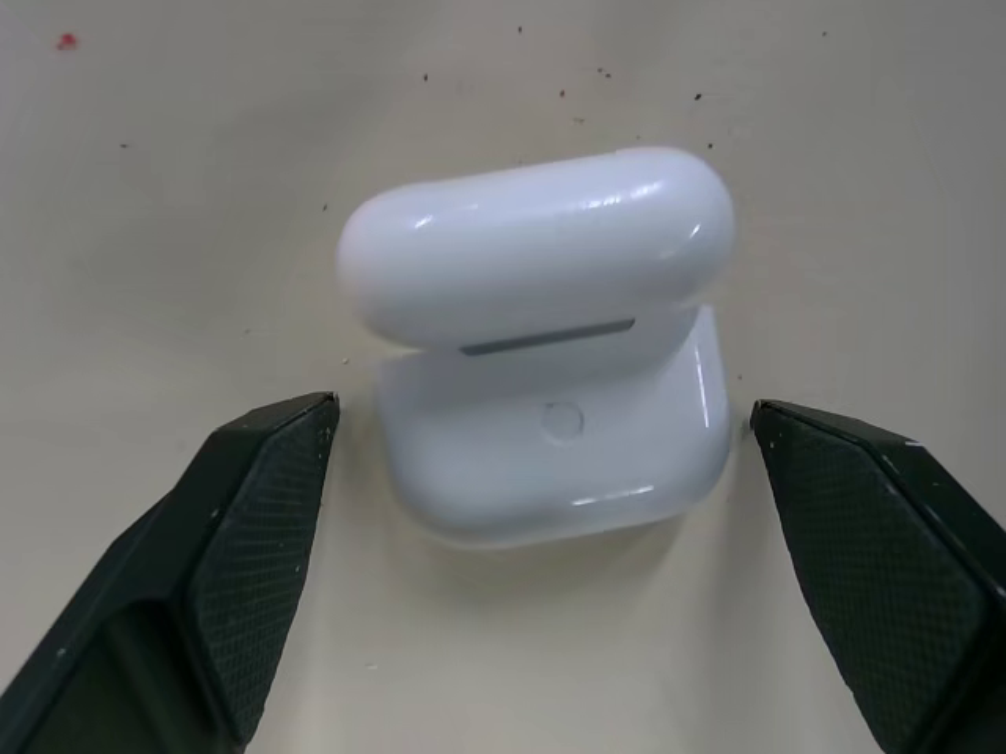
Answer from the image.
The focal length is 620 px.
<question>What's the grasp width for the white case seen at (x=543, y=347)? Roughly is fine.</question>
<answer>Around 5 cm</answer>
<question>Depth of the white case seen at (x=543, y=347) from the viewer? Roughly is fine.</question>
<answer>Around 9 cm</answer>
